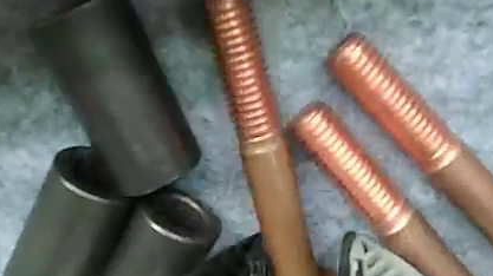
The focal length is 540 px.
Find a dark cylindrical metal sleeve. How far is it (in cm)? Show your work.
Location: (95, 45)
Edges: (75, 8), (164, 185)
Span in pixels = √((164 - 75)² + (185 - 8)²) = 198 px
Actual span ≈ 3.1 cm
Distance = focal length · actual span / span in pixels = 540 · 3.1 / 198 = 8.5 cm
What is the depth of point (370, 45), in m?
0.089
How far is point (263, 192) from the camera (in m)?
0.099
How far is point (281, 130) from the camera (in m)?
0.098
